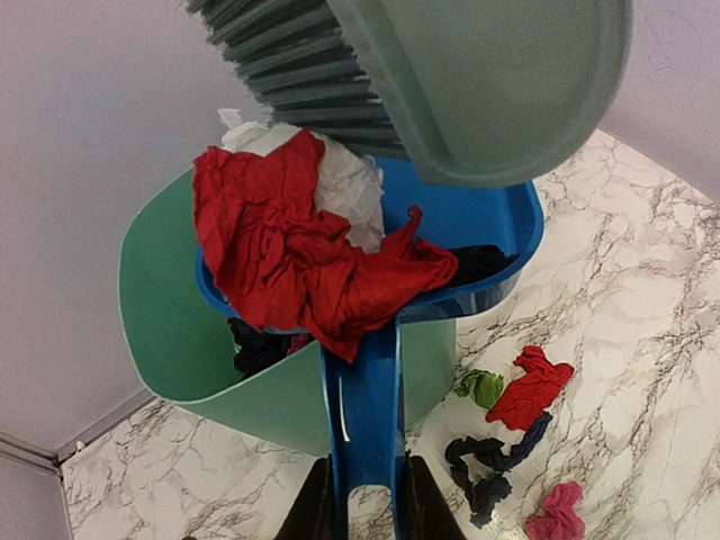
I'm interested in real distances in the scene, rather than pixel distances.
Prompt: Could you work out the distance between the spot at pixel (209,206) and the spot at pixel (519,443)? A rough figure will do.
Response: The distance is about 361 millimeters.

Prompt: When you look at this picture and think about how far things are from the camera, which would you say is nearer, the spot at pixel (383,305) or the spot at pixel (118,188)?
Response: The spot at pixel (383,305) sits closer.

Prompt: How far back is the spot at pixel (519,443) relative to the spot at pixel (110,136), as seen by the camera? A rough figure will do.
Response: By about 47 millimeters.

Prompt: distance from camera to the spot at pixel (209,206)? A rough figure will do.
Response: About 87 millimeters from the camera.

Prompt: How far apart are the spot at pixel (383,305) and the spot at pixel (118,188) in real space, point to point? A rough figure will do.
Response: It comes to 359 millimeters.

